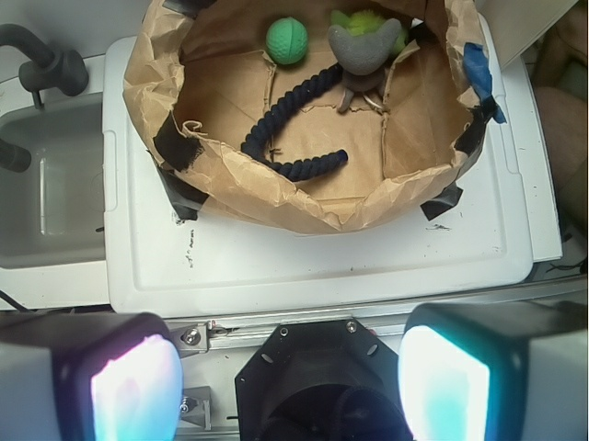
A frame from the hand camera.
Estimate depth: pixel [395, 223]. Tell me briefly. I'd say 27.9 cm.
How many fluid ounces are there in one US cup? 8 fluid ounces
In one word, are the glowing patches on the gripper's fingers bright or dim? Bright
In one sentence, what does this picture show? A gripper's view looks down at an open brown paper bag holding a green ball, a dark twisted rope-like item and a grey and green toy, set on a white surface beside a grey sink.
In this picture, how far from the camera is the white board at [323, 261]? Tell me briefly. I'd estimate 27.8 cm.
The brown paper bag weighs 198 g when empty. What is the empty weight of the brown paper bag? 198 g
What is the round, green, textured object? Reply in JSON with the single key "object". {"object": "ball"}
